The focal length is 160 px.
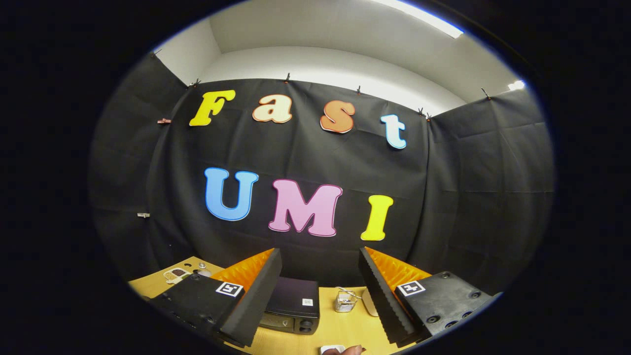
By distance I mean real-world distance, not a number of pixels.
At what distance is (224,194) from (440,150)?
4.728 feet

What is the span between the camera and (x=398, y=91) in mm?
1065

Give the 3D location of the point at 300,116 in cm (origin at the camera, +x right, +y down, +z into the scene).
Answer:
(-11.6, -45.9, 86.9)

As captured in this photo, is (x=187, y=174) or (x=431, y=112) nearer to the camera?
(x=187, y=174)

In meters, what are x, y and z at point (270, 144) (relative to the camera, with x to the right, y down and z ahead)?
(-0.276, -0.253, 0.841)

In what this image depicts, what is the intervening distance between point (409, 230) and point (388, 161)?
1.693ft

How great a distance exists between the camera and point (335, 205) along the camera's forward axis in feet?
2.745

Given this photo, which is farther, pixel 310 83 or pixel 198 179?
pixel 310 83

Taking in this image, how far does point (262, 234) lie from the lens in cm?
78.0

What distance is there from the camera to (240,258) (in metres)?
0.749

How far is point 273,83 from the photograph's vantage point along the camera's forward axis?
2.920 ft

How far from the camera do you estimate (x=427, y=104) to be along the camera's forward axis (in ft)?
3.574

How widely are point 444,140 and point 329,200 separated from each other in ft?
3.198

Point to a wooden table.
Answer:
(340,330)

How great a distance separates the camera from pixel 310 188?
32.86 inches

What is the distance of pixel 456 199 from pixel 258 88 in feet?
5.090

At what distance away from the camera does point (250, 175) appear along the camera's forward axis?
810 mm

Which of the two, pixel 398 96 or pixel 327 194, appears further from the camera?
pixel 398 96
